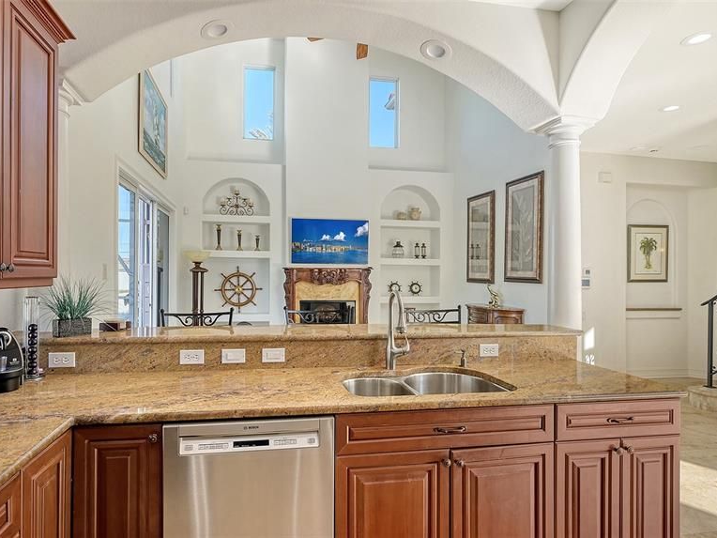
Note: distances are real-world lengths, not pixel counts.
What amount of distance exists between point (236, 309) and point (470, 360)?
4.85 meters

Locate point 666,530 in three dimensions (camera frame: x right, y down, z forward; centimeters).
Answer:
(131, 112, 211)

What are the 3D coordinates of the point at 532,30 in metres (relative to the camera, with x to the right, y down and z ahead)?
(0.98, -1.35, 2.73)

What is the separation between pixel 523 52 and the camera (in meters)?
2.73

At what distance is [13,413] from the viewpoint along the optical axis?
59.6 inches

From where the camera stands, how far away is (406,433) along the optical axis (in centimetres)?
181

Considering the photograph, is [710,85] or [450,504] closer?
[450,504]

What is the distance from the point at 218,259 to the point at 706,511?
5854 millimetres

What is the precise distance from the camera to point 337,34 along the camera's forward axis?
2.60 metres

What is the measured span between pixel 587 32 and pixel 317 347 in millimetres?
2227

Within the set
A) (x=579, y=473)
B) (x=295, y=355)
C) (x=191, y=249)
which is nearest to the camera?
(x=579, y=473)

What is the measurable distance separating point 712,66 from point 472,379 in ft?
9.93

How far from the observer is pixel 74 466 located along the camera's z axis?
154 cm

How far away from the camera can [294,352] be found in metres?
2.39

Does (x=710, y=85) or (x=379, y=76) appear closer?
(x=710, y=85)

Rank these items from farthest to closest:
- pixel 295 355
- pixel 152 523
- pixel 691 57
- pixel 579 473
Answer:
pixel 691 57 > pixel 295 355 > pixel 579 473 > pixel 152 523

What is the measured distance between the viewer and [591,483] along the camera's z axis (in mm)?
2026

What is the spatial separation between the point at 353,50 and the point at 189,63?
2.48 meters

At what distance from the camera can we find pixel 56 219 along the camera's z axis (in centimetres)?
183

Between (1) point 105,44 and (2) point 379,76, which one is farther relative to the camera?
(2) point 379,76

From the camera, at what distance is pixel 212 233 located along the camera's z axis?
22.1ft

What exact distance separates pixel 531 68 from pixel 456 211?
14.8ft

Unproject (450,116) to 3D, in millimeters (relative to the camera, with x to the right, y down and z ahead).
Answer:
(1416, -2370, 7406)
